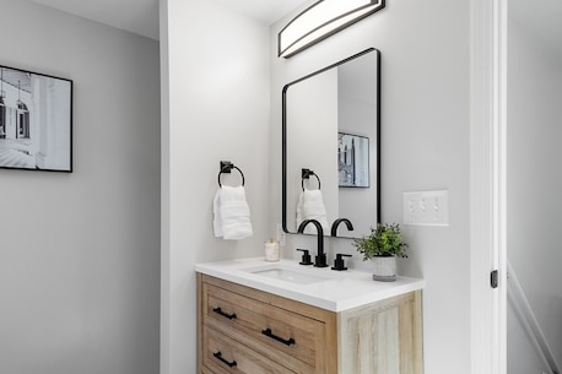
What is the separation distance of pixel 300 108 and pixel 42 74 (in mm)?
1408

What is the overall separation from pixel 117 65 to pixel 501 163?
2117 mm

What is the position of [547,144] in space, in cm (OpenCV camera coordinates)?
(209, -33, 294)

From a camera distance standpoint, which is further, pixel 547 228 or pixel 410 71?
pixel 547 228

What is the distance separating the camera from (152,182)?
7.67 ft

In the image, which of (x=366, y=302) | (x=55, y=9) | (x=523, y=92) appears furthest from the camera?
(x=523, y=92)

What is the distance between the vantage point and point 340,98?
1778 mm

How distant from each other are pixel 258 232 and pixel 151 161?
860 millimetres

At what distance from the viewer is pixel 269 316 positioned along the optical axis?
1.38 meters

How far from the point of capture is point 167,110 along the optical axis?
182cm

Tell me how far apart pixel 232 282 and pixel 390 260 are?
26.7 inches

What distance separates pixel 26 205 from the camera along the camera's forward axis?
1.86 m

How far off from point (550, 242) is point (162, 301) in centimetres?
295

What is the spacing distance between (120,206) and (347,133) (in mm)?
1435

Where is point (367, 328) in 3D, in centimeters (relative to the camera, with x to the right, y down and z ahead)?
(29, 48, 122)

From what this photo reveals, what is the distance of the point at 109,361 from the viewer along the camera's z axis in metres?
2.11

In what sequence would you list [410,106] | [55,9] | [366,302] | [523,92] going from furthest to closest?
[523,92] > [55,9] > [410,106] > [366,302]

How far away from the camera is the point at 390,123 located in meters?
1.58

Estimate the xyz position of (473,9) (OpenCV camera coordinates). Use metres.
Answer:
(0.68, -0.63, 1.33)

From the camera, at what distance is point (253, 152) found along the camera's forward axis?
2121mm

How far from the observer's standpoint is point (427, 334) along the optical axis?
1.41 metres

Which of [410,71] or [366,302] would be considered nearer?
[366,302]

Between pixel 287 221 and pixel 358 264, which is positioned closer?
pixel 358 264
